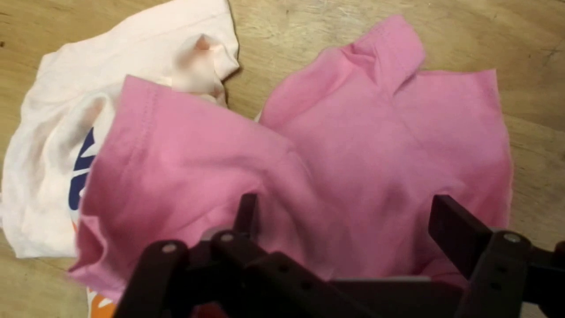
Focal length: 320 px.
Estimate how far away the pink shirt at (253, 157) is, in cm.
16.7
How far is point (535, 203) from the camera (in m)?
0.214
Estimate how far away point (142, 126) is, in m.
0.152
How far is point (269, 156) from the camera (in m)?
0.152
